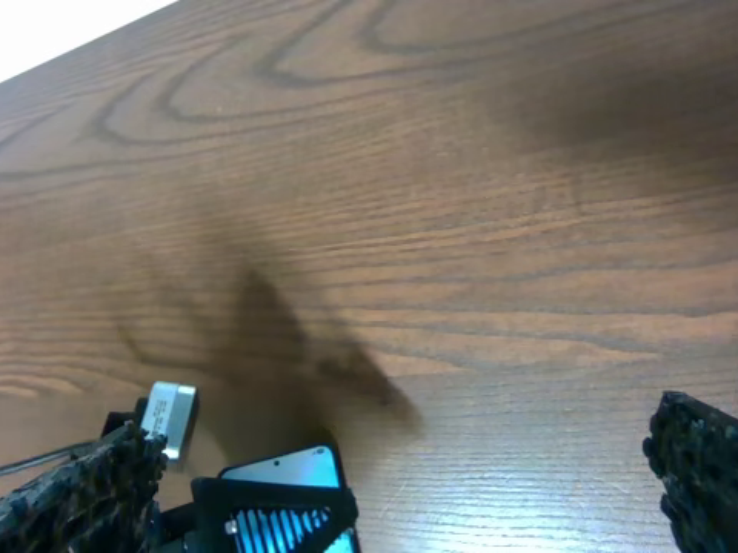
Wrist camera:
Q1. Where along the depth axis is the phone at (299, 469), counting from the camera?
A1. 31.9 cm

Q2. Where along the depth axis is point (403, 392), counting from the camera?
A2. 31.8 cm

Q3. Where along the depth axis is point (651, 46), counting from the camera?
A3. 28.2 cm

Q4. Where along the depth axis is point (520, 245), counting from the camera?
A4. 29.9 cm

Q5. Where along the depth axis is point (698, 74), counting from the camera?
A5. 27.0 cm

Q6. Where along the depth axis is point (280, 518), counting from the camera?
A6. 24.2 cm

